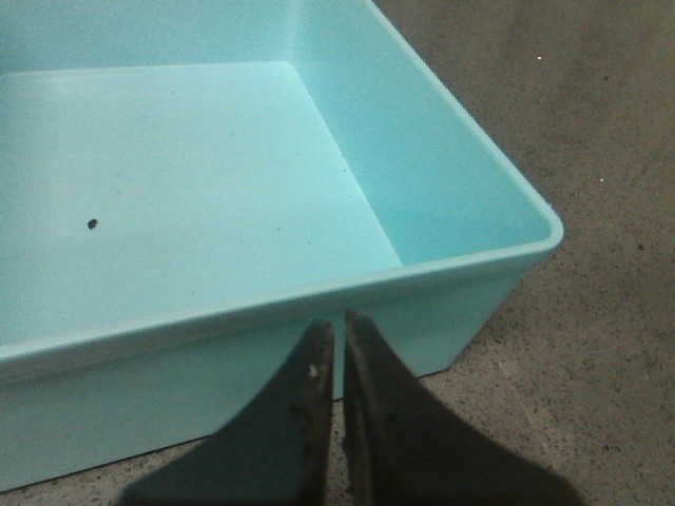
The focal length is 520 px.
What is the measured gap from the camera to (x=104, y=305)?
25.0cm

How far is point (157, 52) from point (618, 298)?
35.4 cm

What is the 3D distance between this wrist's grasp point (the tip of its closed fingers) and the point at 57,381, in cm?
8.2

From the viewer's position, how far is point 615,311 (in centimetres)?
30.3

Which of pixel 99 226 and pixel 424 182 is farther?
pixel 99 226

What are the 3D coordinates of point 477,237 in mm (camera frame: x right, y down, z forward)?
(60, 2, 225)

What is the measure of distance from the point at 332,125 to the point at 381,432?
31.0 cm

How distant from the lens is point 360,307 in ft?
0.561

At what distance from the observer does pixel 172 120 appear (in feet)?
1.156

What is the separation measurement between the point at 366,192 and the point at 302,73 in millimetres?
136

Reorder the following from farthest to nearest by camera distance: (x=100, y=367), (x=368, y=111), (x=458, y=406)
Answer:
(x=368, y=111) → (x=458, y=406) → (x=100, y=367)

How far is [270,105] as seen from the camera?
381mm

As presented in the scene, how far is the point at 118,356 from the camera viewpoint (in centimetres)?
14.5

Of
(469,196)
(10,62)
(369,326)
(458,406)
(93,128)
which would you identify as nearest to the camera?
(369,326)

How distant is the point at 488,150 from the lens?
21.3 centimetres

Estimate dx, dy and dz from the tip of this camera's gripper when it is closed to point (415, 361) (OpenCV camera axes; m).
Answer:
(0.034, 0.024, 0.114)

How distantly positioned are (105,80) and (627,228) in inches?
14.78

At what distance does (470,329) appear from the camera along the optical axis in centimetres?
22.0

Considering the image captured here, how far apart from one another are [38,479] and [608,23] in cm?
66.3

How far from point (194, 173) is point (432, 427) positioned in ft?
0.909

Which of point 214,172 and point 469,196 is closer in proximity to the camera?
point 469,196

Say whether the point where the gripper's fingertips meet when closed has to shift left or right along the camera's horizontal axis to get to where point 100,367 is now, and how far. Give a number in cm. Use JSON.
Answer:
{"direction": "left", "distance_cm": 6.6}

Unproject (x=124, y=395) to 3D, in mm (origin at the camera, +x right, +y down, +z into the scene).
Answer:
(-67, 51, 165)

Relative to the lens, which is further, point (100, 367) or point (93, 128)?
point (93, 128)

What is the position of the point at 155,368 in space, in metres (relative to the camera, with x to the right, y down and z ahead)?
(-0.055, 0.041, 0.157)

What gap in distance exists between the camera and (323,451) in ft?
0.200

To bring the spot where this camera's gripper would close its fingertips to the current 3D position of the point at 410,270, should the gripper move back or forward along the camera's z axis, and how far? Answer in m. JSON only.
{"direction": "forward", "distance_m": 0.049}
